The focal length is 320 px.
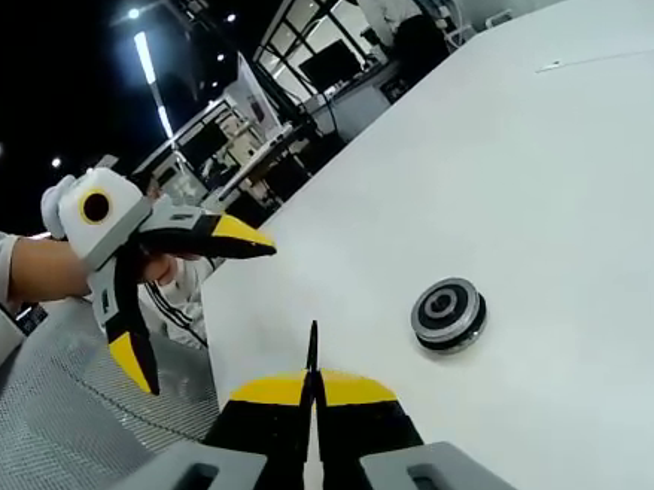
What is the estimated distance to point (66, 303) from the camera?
28.3 cm

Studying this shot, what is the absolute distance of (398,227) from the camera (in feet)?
0.994

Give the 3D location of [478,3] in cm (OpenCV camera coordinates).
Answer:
(112.4, -166.3, 155.0)

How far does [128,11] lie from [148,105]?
1.801 m

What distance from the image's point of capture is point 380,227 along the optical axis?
12.85 inches

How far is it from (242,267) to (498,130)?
1.457ft

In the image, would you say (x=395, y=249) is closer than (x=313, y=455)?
No

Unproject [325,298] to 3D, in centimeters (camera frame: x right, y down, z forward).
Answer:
(-0.1, 5.0, 29.0)

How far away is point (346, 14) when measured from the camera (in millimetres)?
3281

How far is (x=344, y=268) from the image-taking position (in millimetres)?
308

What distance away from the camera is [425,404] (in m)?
0.146

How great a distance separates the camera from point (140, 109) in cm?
354.1

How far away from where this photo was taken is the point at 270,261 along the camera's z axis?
463 millimetres

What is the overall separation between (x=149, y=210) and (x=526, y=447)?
30.0 centimetres

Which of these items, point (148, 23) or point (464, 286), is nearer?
point (464, 286)

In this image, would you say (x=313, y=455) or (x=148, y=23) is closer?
(x=313, y=455)

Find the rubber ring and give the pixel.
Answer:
(312, 349)

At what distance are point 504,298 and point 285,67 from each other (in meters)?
5.112
